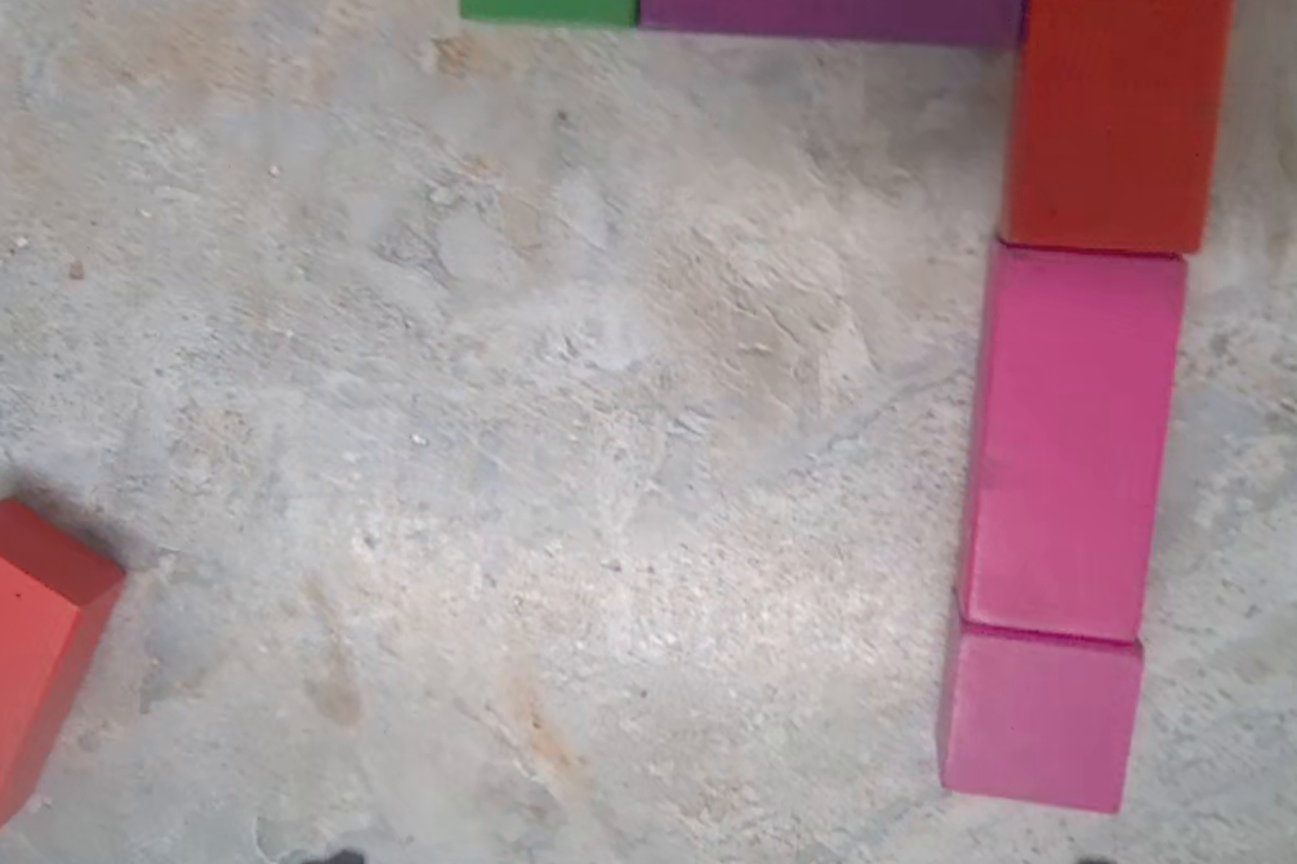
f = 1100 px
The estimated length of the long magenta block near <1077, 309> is 0.060 meters.
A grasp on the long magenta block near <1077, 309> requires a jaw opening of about 0.030 meters.
